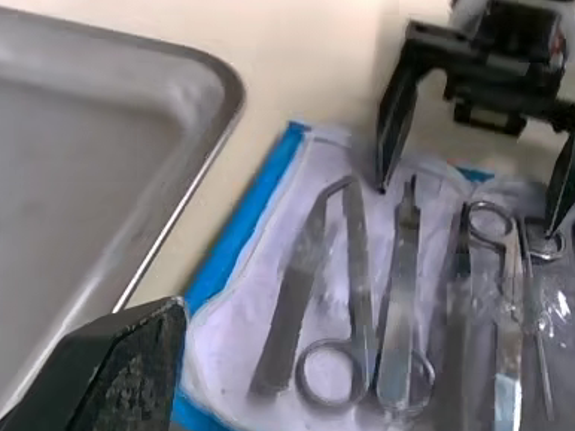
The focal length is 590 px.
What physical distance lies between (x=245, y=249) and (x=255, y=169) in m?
0.05

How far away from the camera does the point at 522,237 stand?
9.47 inches

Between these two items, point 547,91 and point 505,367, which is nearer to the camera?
point 505,367

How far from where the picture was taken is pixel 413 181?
26.5 cm

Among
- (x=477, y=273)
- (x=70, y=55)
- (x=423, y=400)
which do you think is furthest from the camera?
(x=70, y=55)

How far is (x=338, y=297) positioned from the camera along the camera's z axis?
0.700ft

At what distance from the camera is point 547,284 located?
224 mm

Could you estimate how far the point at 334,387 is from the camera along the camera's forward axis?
18.6 cm

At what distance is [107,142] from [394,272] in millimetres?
148

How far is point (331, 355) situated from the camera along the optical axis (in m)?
0.19

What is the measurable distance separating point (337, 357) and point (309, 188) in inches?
3.40

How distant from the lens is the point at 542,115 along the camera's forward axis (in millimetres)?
275

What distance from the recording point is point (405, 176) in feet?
0.87

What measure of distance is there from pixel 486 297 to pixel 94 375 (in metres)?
0.18

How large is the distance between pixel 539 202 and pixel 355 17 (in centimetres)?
18.5

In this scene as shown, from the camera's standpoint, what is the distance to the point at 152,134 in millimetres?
285

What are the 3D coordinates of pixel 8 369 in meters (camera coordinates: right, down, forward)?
(-0.091, 0.050, 0.193)

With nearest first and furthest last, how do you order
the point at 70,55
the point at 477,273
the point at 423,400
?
the point at 423,400 < the point at 477,273 < the point at 70,55

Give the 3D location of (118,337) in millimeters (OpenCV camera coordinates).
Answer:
(-22, 16, 76)

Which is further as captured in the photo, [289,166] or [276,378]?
[289,166]

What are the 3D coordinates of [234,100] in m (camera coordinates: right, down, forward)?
(-0.024, -0.053, 0.279)

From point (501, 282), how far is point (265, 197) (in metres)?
0.10

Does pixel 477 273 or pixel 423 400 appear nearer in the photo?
pixel 423 400
